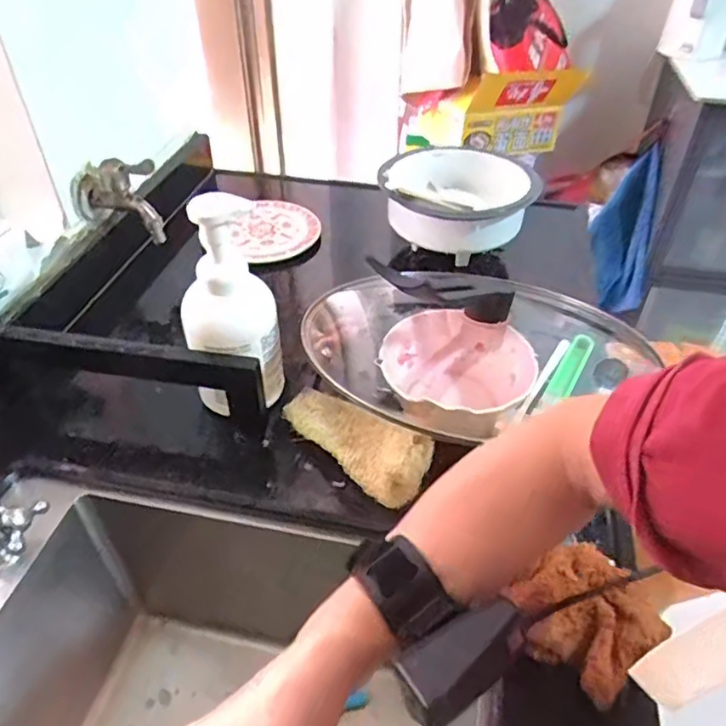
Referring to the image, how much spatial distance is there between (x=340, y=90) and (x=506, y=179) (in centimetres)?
126.2

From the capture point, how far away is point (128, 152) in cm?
181.6

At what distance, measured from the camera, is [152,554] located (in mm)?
625

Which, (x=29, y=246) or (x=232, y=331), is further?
(x=29, y=246)

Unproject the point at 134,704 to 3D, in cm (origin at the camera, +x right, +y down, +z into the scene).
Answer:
(-22.4, 33.5, 58.7)

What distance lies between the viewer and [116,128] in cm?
176.4

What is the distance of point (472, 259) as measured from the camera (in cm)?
77.1

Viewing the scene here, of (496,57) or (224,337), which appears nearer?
(224,337)

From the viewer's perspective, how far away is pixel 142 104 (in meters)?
1.728

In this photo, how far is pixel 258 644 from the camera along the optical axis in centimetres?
62.8

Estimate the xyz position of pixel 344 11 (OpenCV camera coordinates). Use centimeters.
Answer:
(-5.1, -98.3, 167.2)

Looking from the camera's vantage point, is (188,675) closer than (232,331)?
No

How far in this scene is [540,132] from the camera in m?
1.438

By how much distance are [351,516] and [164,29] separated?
5.351ft

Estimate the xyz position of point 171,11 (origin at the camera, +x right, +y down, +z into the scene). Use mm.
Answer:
(-513, -940, 1599)

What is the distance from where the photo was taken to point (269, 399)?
1.860 ft

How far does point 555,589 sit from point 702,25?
136.0 cm

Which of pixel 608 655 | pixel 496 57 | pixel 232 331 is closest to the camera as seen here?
pixel 608 655

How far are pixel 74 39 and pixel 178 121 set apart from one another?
323 millimetres

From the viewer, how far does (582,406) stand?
0.349m

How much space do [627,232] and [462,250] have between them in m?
0.998

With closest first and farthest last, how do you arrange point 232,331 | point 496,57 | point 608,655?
1. point 608,655
2. point 232,331
3. point 496,57

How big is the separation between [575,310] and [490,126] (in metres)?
0.848
